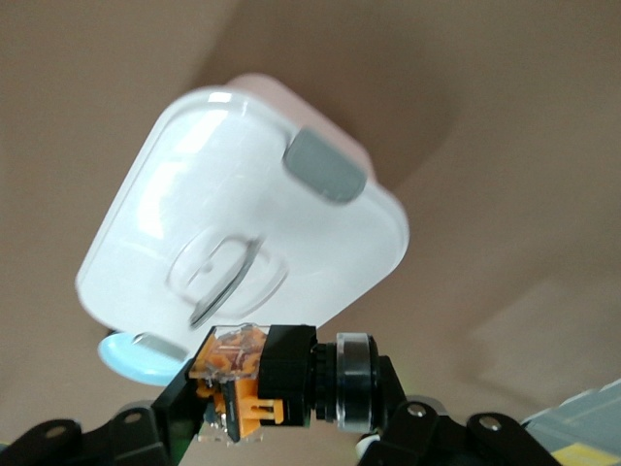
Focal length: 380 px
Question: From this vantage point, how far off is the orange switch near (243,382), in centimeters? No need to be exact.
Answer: That's 13 cm.

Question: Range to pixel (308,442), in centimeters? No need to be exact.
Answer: Maybe 98 cm.

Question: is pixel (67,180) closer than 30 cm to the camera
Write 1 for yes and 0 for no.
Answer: 0

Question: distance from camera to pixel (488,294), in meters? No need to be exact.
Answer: About 0.58 m.

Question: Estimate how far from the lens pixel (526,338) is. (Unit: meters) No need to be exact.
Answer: Its depth is about 0.64 m.

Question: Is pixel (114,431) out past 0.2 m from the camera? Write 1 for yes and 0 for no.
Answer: 0

